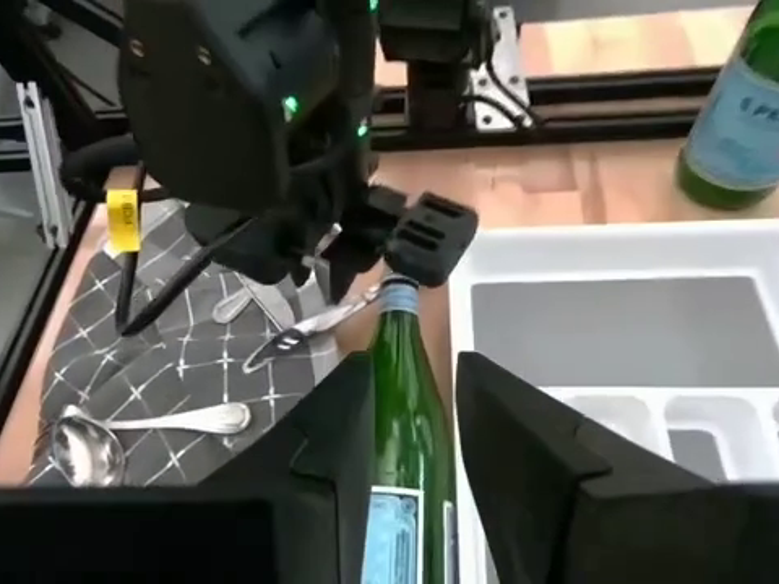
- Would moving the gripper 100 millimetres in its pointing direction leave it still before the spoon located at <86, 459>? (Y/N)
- Y
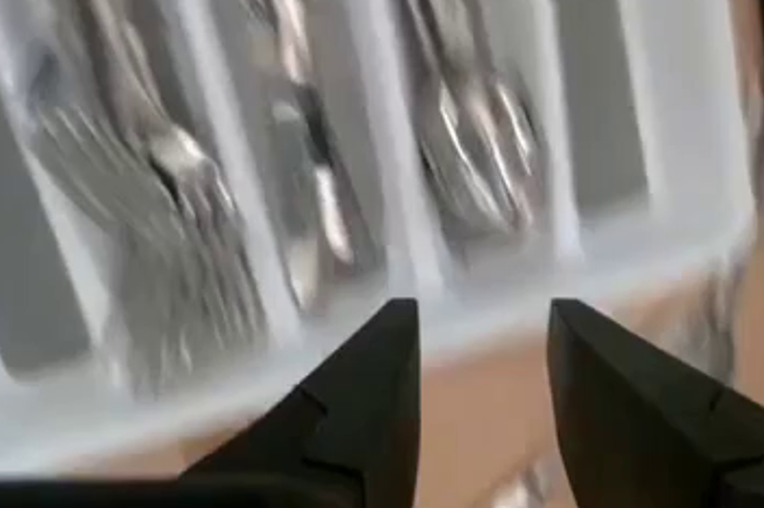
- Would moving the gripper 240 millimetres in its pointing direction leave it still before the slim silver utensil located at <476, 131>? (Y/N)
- N
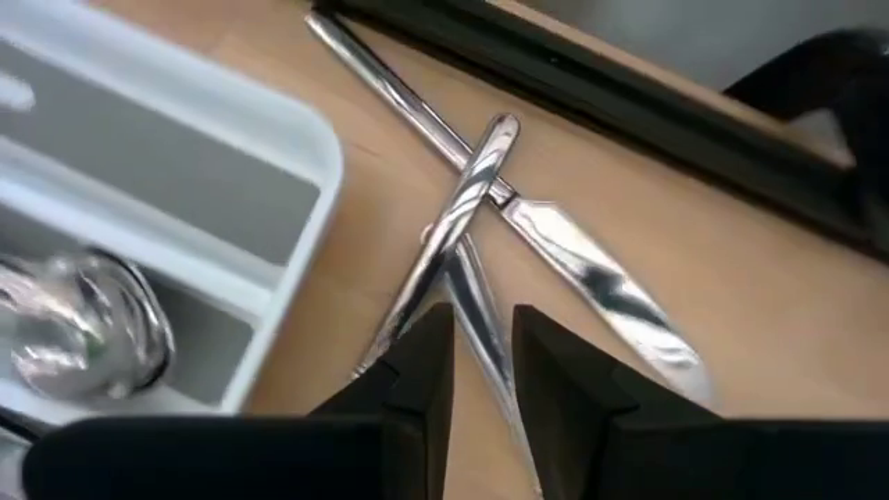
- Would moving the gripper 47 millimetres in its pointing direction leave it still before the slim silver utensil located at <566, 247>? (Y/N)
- Y
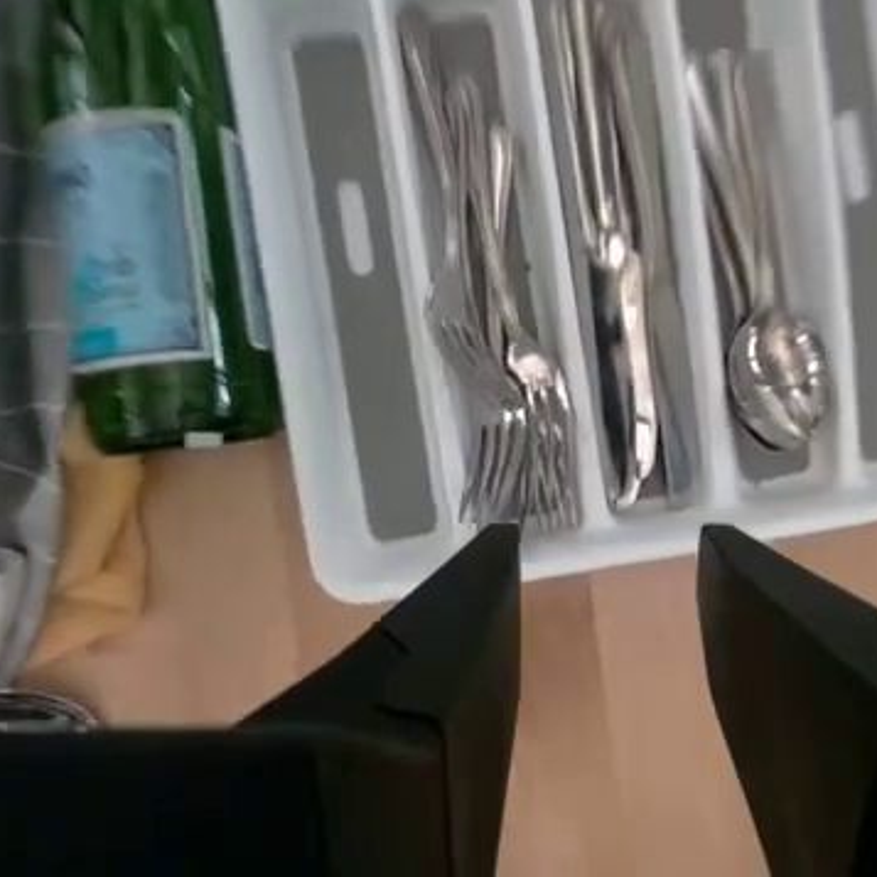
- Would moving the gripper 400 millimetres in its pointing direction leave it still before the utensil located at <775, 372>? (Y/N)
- N
